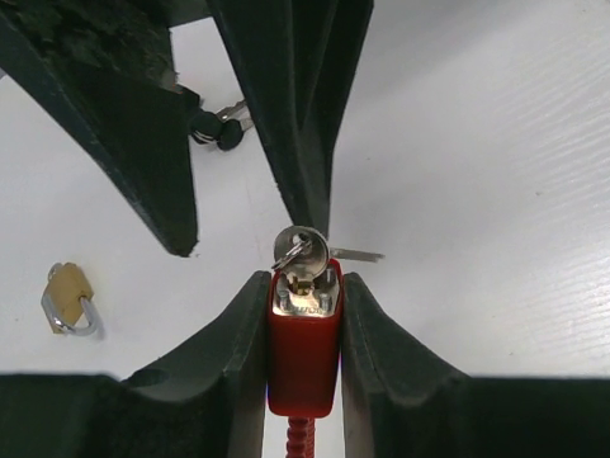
### Find the depth of point <373, 244>.
(A) 167 millimeters (B) 479 millimeters (C) 99 millimeters (D) 283 millimeters
(D) 283 millimeters

### Is point <95, 192> farther from the camera than point <567, 254>, or is it the other way around?
(A) point <567, 254> (B) point <95, 192>
(B) point <95, 192>

### Please verify whether the lens is less than 100 millimeters from point <600, 274>.
(A) Yes (B) No
(B) No

### Point <127, 213> farther than point <415, 242> by?
(A) 154 millimeters (B) 21 millimeters (C) 40 millimeters (D) 79 millimeters
(A) 154 millimeters

### What distance is point <481, 298> from the camera at?
(A) 79 millimeters (B) 242 millimeters (C) 138 millimeters
(B) 242 millimeters

